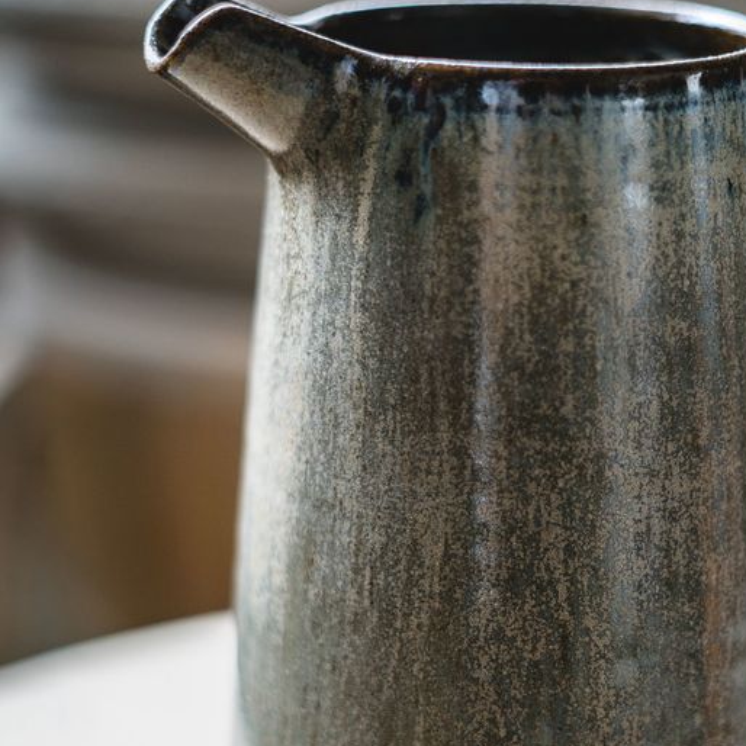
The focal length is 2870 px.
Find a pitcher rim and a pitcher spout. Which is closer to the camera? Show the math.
Pitcher rim: pixel (563, 2), depth: about 53.1 cm
Pitcher spout: pixel (241, 64), depth: about 46.8 cm
Comparison: 46.8 < 53.1
Closer to the camera: pitcher spout
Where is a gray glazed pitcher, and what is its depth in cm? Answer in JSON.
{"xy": [546, 531], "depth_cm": 47.3}
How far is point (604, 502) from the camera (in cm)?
47.5
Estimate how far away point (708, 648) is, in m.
0.487
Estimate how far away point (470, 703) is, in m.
0.478
